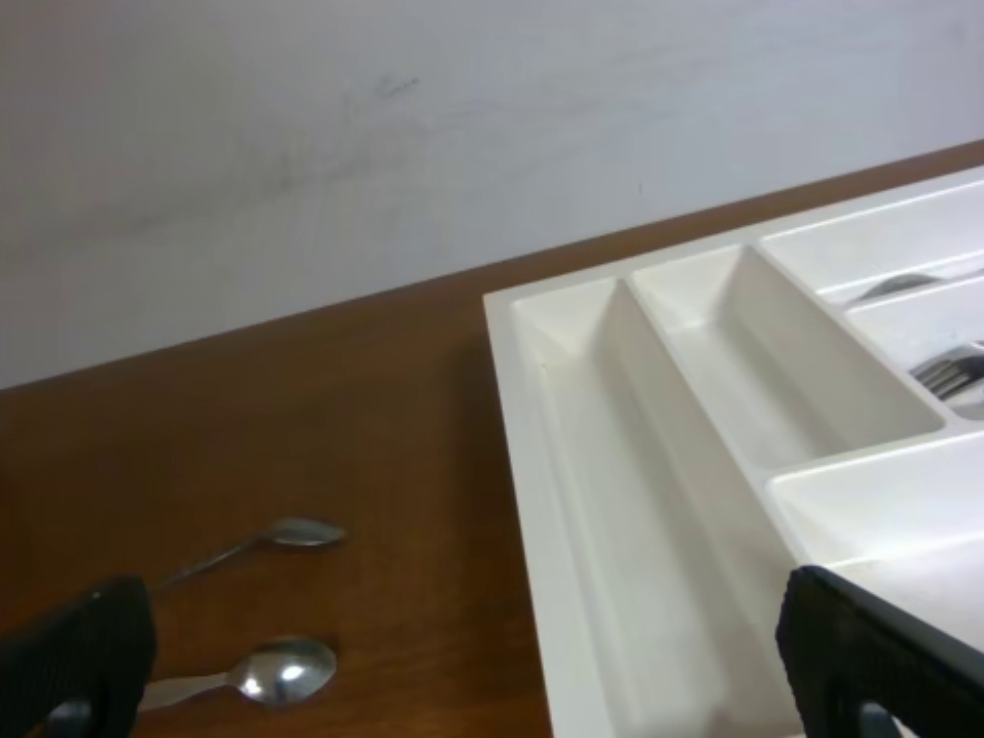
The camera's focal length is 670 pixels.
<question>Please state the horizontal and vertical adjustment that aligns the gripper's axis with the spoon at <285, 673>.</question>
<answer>7.9 cm left, 16.9 cm down</answer>
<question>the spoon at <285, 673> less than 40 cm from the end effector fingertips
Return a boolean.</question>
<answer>True</answer>
